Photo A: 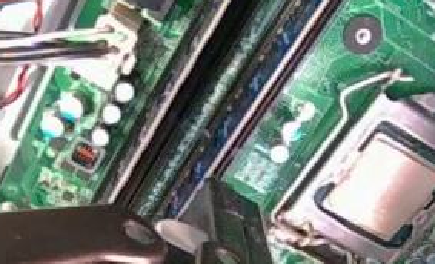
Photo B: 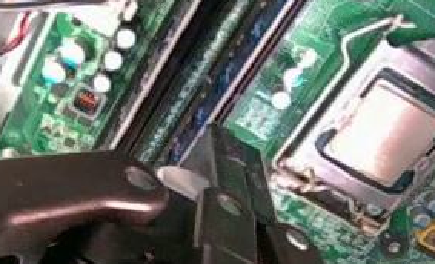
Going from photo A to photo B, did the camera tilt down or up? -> Down
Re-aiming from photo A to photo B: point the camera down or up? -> Down
